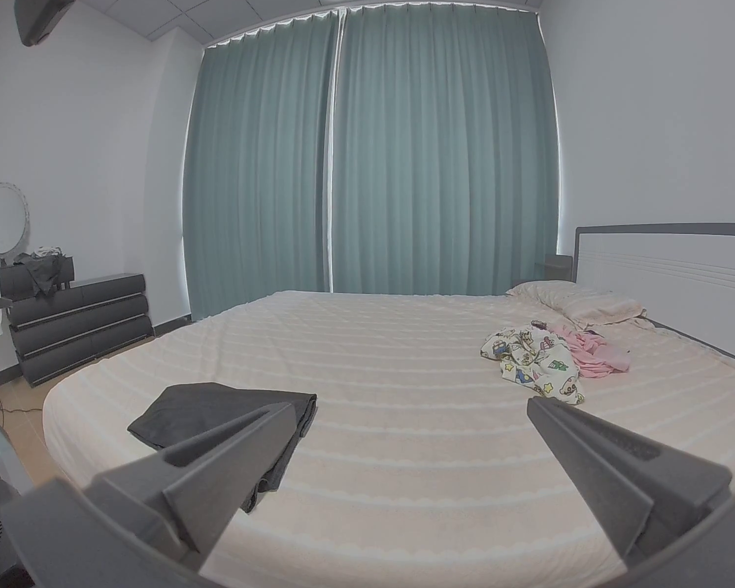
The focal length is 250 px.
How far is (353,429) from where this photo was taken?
45.4cm

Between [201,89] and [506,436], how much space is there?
3387 millimetres

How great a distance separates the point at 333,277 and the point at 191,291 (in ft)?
5.074

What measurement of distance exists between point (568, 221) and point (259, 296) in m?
2.583

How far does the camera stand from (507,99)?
145.4 centimetres

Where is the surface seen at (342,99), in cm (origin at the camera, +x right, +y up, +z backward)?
(-24.4, 151.4, -169.6)

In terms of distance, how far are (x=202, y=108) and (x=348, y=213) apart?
76.66 inches

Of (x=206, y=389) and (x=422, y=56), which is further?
(x=422, y=56)

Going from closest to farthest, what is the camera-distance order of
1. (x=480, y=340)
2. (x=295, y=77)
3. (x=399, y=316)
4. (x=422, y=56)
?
(x=480, y=340) → (x=399, y=316) → (x=422, y=56) → (x=295, y=77)

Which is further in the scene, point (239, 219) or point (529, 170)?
point (239, 219)

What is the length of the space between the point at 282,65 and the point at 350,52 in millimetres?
630

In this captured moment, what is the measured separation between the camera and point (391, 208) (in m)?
1.828

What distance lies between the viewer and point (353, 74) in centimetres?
163.9

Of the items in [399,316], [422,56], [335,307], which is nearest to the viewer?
[399,316]

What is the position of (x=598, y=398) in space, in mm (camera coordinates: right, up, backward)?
(508, -249, -414)

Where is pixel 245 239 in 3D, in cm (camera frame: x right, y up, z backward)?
(-108.2, 46.4, -213.5)

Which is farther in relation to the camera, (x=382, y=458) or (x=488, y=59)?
(x=488, y=59)

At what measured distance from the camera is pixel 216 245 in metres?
2.196

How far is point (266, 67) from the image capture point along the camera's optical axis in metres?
1.752

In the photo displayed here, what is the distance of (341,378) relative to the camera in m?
0.640

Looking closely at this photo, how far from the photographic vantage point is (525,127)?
1.480 metres

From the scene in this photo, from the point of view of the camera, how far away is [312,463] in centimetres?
37.1

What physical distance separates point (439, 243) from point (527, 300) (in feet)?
2.617
